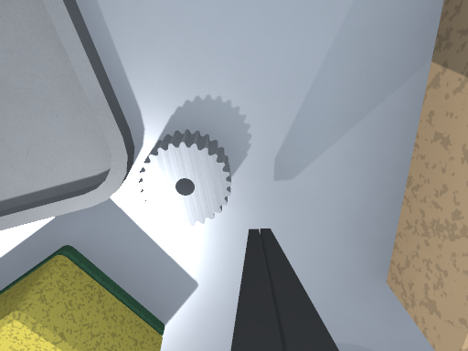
### What's the spatial distance between the point at (463, 316) and the gear @ (191, 167)? Report lengths in cm. Return JSON.
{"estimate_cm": 10.9}

### What is the distance between the camera and the point at (421, 256)? Report lengths in cm. Return JSON.
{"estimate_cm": 12.4}

### Would the point at (144, 150) be more than 25 centimetres from the camera in this shot? Return JSON.
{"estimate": false}

